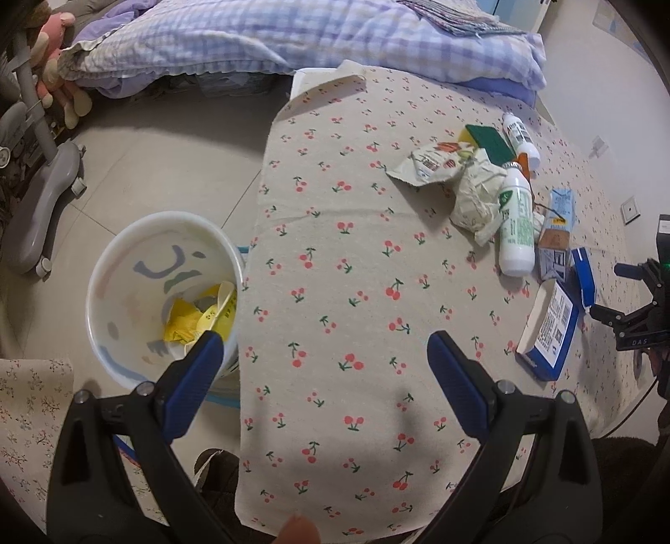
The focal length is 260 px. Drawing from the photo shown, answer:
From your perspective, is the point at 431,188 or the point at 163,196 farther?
the point at 163,196

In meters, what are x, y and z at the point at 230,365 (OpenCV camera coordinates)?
(-0.079, 0.086, 0.195)

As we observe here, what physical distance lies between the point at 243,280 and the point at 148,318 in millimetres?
207

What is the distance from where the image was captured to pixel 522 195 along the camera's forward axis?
189 mm

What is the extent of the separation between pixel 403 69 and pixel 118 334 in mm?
574

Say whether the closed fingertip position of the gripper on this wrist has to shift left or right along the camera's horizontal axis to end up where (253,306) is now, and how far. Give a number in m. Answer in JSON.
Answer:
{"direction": "left", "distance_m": 0.056}

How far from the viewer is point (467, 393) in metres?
0.069

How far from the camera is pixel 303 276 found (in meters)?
0.207

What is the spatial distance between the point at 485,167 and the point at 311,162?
17.3 centimetres

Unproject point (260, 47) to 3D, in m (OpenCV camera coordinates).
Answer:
(-0.136, -0.459, 0.390)

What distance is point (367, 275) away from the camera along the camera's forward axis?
203 mm

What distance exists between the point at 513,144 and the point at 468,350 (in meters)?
0.310

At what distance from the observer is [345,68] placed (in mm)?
306

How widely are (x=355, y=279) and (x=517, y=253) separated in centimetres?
15.1

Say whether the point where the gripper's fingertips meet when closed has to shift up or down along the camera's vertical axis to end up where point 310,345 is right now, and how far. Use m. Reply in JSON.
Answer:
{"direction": "down", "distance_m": 0.026}

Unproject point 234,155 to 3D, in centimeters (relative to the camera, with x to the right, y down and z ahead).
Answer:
(-25.7, -30.7, 65.7)

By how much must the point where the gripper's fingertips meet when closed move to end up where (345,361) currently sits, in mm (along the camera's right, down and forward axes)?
(15, 37, 48)

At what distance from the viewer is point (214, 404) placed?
42.5cm

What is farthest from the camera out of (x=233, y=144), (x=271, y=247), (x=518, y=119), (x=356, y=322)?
(x=233, y=144)

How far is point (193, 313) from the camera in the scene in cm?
34.9

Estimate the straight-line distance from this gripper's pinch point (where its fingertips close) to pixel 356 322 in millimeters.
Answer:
64

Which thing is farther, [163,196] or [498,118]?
[163,196]

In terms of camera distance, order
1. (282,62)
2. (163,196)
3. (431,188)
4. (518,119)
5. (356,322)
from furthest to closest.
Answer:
(163,196) > (282,62) > (518,119) > (431,188) > (356,322)

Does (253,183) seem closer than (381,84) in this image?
No

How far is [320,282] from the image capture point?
0.204m

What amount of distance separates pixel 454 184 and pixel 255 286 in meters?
0.202

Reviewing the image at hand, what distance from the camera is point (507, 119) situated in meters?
0.283
